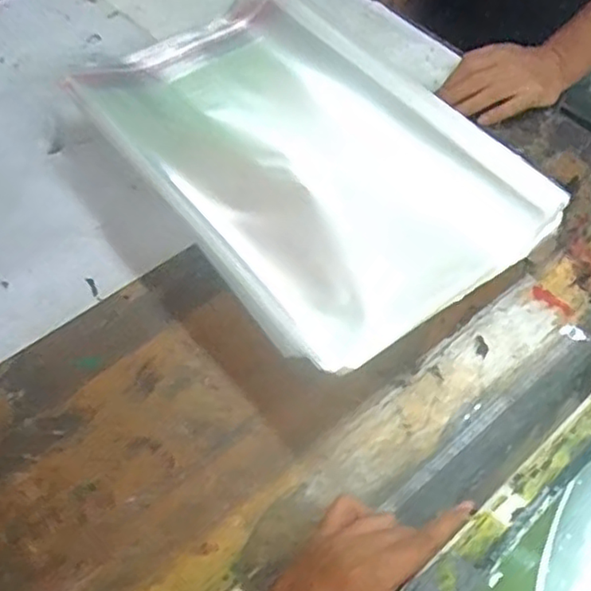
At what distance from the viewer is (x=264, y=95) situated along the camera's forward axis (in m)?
0.615

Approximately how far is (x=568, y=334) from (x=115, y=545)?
1.331ft

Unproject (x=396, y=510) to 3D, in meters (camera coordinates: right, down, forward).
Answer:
(0.074, 0.158, 0.464)

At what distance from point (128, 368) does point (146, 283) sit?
0.085 m

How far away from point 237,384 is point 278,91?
28.7cm

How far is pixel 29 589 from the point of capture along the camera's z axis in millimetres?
426

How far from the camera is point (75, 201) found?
0.607 m

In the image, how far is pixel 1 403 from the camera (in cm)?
50.3

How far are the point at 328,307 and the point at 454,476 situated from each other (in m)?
0.159

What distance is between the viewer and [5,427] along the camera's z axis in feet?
1.613

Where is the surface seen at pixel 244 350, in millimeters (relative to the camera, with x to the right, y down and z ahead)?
(-43, 46, 533)

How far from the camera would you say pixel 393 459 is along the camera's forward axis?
0.487 meters

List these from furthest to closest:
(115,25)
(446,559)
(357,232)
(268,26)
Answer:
(115,25) → (268,26) → (357,232) → (446,559)

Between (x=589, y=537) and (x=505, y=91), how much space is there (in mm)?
451

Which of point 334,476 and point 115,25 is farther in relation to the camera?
point 115,25

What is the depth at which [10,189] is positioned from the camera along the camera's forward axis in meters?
0.608

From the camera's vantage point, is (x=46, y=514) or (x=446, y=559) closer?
(x=446, y=559)

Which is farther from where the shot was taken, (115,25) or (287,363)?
(115,25)

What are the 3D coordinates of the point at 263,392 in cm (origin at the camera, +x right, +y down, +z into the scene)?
(-2.6, 7.9, 51.8)

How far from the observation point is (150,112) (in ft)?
1.969

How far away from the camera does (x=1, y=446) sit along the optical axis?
1.589 feet

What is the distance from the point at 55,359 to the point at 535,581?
398mm

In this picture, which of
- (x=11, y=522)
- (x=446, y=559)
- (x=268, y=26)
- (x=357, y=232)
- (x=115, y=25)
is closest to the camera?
(x=446, y=559)
